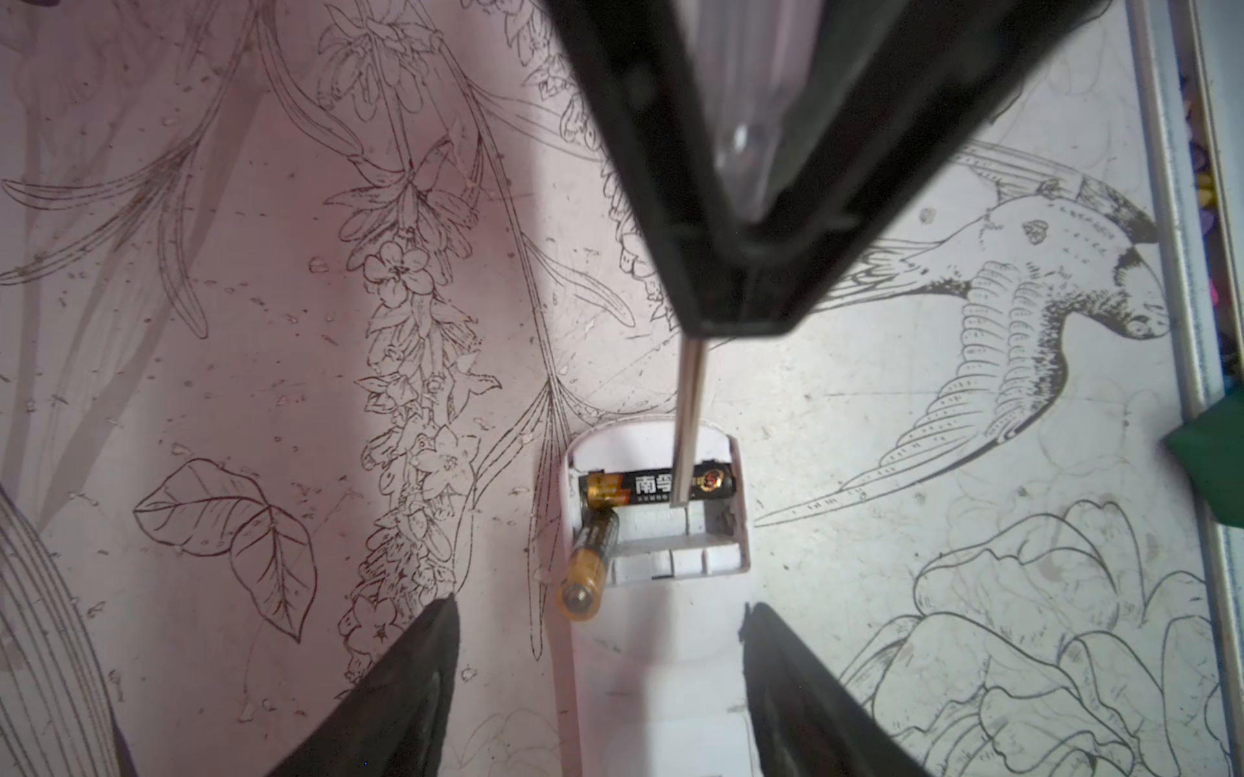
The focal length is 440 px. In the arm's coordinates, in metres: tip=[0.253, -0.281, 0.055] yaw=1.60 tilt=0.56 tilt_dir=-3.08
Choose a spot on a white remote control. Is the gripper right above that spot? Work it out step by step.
White remote control: pixel (656, 639)
Spot straight below the gripper: (593, 626)
Gap right in the picture ≈ 0.018 m
Gap up in the picture ≈ -0.015 m
Picture right, in the arm's axes = (cos(yaw), sin(yaw)) = (cos(1.60), sin(1.60)) = (-0.029, 1.000)
Picture up, in the arm's axes = (-sin(yaw), cos(yaw)) = (-1.000, -0.029)
Move = gap right · picture right + gap up · picture up = 0.018 · (-0.029, 1.000) + (-0.015) · (-1.000, -0.029) = (0.014, 0.018) m
Goal = tip + move = (0.253, -0.281) + (0.014, 0.018) = (0.267, -0.263) m
Distance to move = √(0.014² + 0.018²) = 0.023 m
Lined up (within 0.02 m)? 0.023 ≥ 0.02, so no
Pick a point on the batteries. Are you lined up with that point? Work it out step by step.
Batteries: pixel (646, 488)
Spot straight below the gripper: (593, 626)
Gap right in the picture ≈ 0.016 m
Gap up in the picture ≈ 0.025 m
Picture right, in the arm's axes = (cos(yaw), sin(yaw)) = (cos(1.60), sin(1.60)) = (-0.029, 1.000)
Picture up, in the arm's axes = (-sin(yaw), cos(yaw)) = (-1.000, -0.029)
Move = gap right · picture right + gap up · picture up = 0.016 · (-0.029, 1.000) + 0.025 · (-1.000, -0.029) = (-0.025, 0.015) m
Goal = tip + move = (0.253, -0.281) + (-0.025, 0.015) = (0.228, -0.266) m
Distance to move = √((-0.025)² + 0.015²) = 0.029 m
Lined up (within 0.02 m)? 0.029 ≥ 0.02, so no
